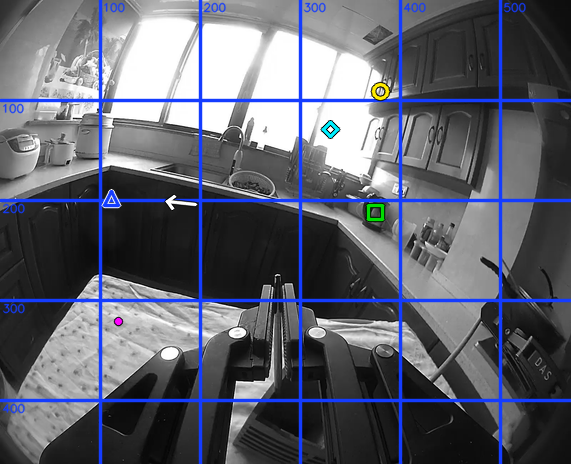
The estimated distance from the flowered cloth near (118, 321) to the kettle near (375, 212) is 1.426 m.
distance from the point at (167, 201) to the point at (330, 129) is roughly 1.494 m
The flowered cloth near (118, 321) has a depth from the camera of 0.277 m.
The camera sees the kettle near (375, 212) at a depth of 1.332 m.
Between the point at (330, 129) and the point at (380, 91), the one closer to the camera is the point at (380, 91).
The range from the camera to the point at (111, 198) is 1.060 m.
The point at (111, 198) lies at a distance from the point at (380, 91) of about 1.956 m.
